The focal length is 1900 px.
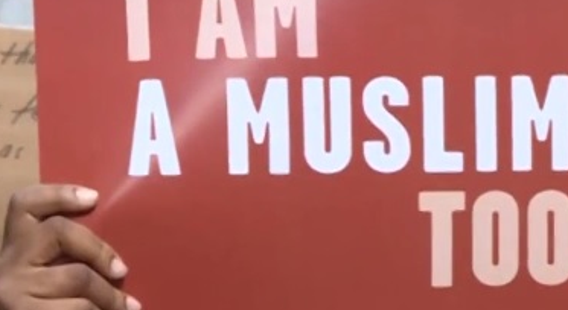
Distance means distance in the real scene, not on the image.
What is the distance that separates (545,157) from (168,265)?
0.38m

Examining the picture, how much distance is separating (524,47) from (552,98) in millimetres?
55

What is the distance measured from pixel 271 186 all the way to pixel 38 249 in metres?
0.24

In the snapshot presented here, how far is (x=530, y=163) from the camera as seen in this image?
1.83 m

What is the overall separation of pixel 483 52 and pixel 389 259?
0.72 ft

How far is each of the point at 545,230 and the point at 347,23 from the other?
10.8 inches

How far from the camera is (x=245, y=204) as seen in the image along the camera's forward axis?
1.82 meters

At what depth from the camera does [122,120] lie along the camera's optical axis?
1.79 meters

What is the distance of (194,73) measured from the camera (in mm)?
1806

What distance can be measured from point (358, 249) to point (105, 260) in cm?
24

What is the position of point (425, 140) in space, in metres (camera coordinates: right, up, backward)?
(0.14, 0.01, -1.83)

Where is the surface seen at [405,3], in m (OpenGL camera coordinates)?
(0.12, 0.15, -1.83)

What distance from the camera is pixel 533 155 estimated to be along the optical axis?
5.99 feet

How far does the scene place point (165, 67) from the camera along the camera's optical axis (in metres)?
1.80

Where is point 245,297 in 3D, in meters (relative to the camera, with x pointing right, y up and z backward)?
(-0.04, -0.14, -1.80)

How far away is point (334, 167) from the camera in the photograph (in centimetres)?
182

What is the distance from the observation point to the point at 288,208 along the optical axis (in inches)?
71.6

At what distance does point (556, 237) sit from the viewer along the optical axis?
1819mm
